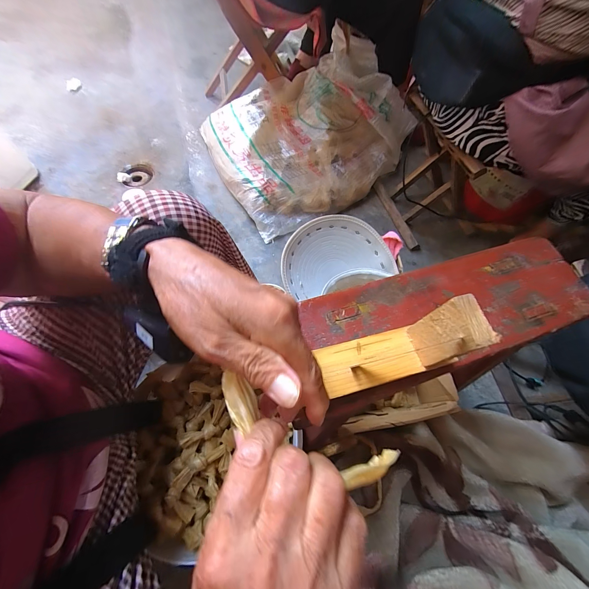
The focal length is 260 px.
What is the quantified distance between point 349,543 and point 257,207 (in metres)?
0.796

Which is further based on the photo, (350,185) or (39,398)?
(350,185)

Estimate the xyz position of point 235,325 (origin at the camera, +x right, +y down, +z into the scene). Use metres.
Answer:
(-0.033, 0.017, 0.148)

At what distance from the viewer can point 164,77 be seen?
1144 mm

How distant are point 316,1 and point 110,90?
0.936 meters

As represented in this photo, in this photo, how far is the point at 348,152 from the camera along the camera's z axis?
2.957 ft

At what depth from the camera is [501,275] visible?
1.069ft

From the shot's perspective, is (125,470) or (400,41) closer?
(125,470)

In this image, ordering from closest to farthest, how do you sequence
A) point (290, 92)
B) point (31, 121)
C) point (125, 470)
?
point (125, 470) < point (290, 92) < point (31, 121)

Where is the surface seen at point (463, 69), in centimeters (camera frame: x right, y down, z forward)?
(31.7, -42.0, 49.5)

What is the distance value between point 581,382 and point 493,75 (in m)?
0.539

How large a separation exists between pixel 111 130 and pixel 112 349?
118.5 cm

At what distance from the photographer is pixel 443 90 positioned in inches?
21.95

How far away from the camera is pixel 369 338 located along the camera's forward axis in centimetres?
26.0

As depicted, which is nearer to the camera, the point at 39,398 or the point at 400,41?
the point at 39,398

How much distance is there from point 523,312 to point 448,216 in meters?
0.691

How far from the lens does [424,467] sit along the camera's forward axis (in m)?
0.522

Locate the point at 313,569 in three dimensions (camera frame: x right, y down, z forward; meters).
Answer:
(0.008, 0.121, 0.117)

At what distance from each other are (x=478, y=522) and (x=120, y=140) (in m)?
1.540

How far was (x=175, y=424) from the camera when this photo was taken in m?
0.385

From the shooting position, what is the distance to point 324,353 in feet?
0.818

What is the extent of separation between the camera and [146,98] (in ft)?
3.657

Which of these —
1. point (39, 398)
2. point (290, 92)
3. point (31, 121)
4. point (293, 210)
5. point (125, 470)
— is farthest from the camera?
point (31, 121)
